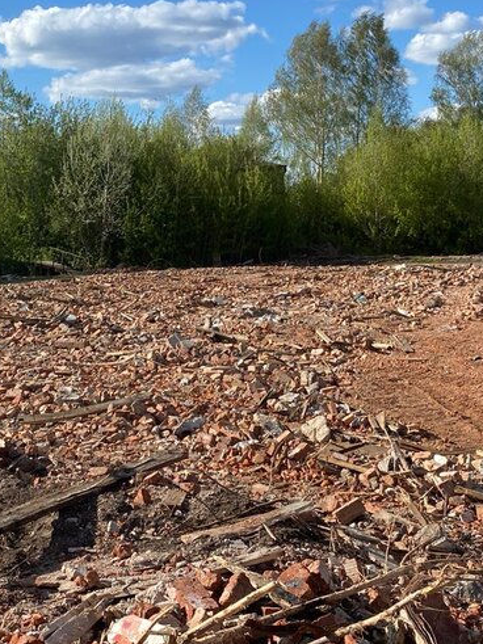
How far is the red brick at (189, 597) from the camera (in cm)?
343.9
